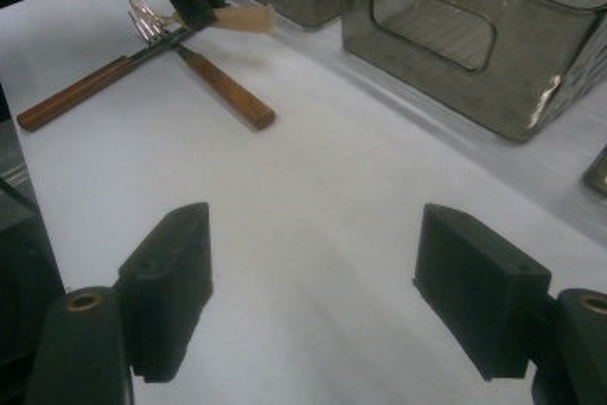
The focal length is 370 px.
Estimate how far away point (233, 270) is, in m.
0.185
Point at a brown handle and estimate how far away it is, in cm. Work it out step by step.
Pixel: (75, 95)
Edge pixels: (20, 126), (130, 60)
Span in pixels = sqrt((130 - 20)**2 + (126 - 60)**2) = 128 px
Actual span ~ 9.7 cm
Distance = focal length * actual span / span in pixels = 370 * 9.7 / 128 = 28.0 cm
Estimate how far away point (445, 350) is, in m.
0.150
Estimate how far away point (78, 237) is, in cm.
21.1
